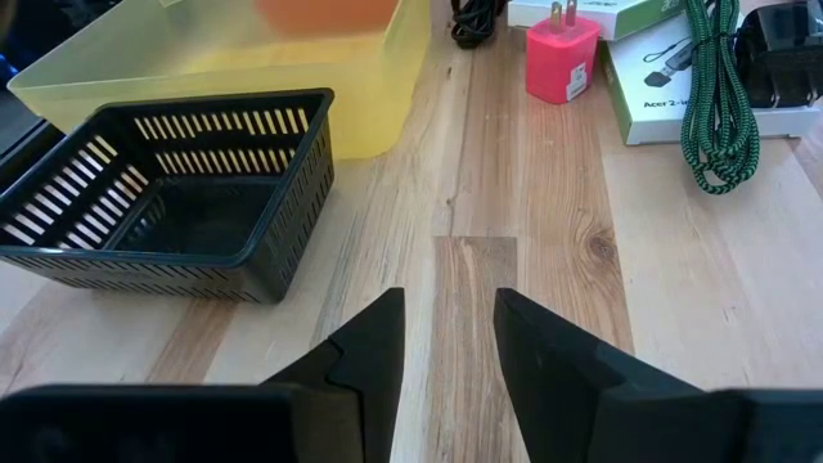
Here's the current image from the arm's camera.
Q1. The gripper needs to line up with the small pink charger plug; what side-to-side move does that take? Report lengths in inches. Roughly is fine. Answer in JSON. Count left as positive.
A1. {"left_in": -3}

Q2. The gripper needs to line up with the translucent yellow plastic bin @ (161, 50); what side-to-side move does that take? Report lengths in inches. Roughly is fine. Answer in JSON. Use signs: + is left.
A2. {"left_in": 9}

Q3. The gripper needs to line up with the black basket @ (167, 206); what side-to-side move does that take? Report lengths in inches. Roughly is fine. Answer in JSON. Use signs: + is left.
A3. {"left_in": 6}

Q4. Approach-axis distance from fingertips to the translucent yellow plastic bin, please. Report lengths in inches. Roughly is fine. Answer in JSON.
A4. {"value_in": 12}

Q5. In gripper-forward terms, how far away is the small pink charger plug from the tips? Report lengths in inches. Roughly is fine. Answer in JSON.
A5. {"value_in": 6}

